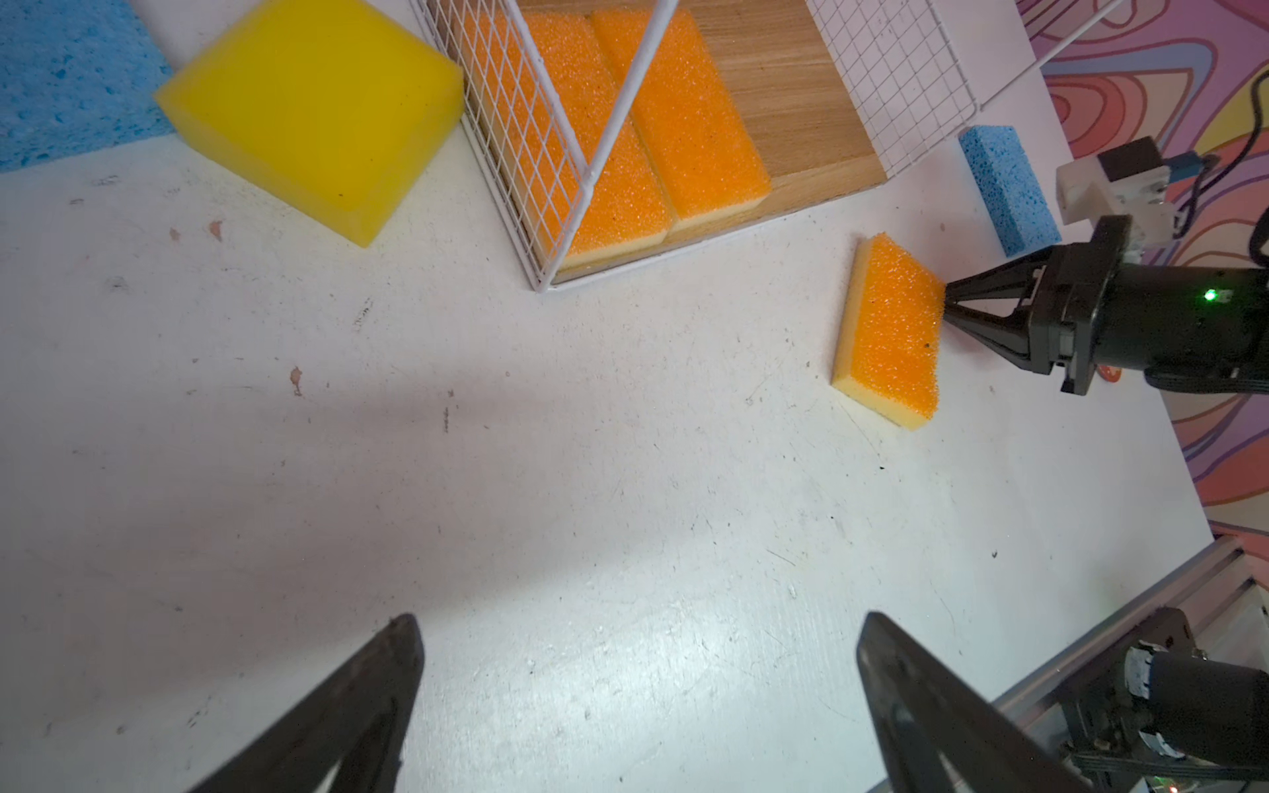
**What's the spatial distance between the yellow sponge at (314, 100) and the blue sponge at (1020, 213)? Answer in a sentence.**
The 3D distance between the yellow sponge at (314, 100) and the blue sponge at (1020, 213) comes to 54.6 cm.

**How long would the orange rectangular foam sponge at (887, 345) be if I held it up to a ruler? Answer in a sentence.**
The length of the orange rectangular foam sponge at (887, 345) is about 11.7 cm.

**How far away does the blue sponge at (1020, 213) sit from the point where this was shot? Answer in a sentence.**
The depth of the blue sponge at (1020, 213) is 41.6 cm.

